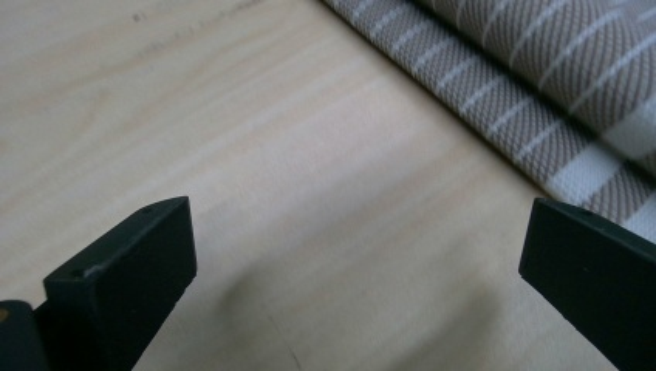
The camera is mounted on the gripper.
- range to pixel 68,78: 15 centimetres
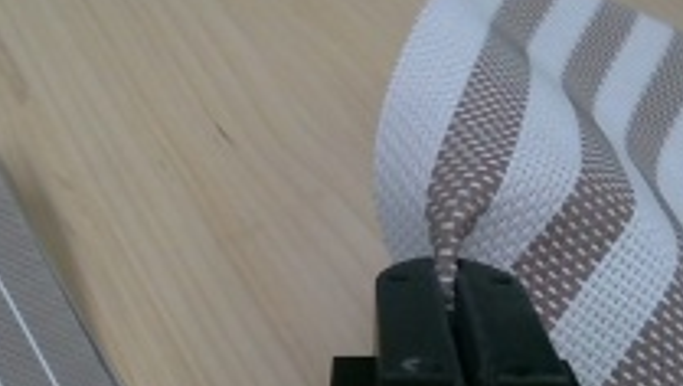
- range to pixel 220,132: 27 centimetres
